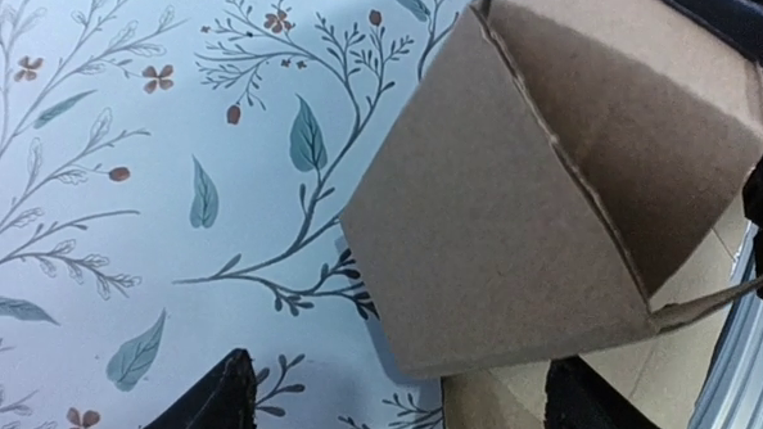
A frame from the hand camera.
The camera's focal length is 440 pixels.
[INFO] the floral cloth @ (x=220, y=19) forward separation from the gripper tips along the gripper's axis: 0.120 m.
[INFO] pre-approach TCP alignment for the floral cloth: Left: 0.080 m, up: 0.066 m.
[INFO] the cardboard @ (x=579, y=132) left/right of gripper: Right.
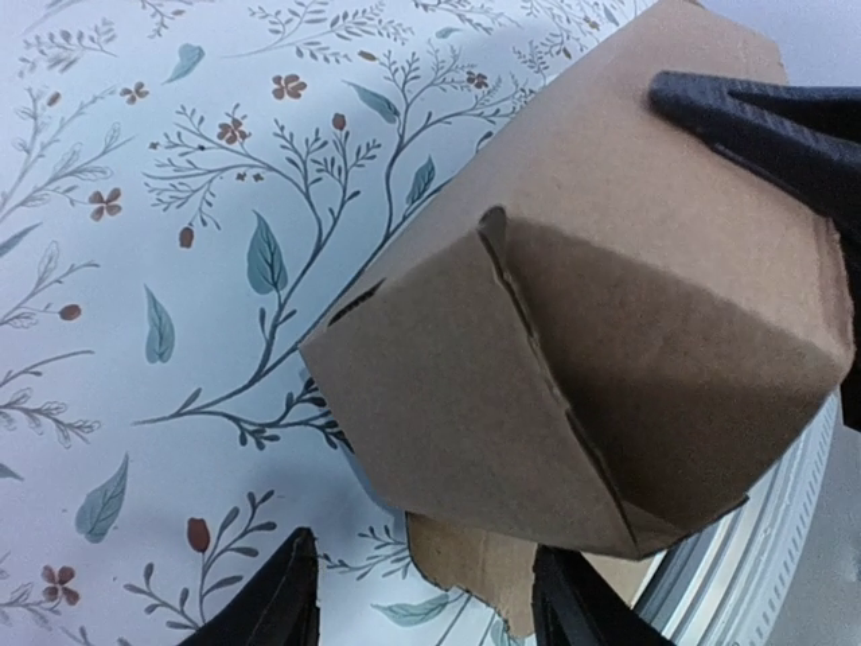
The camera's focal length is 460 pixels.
[INFO] the floral cloth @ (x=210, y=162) forward separation from the gripper tips along the gripper's axis: 0.105 m.
[INFO] pre-approach TCP alignment for the floral cloth: Left: 0.084 m, up: 0.075 m.
[INFO] the cardboard @ (x=606, y=329) left/right of gripper: Right.
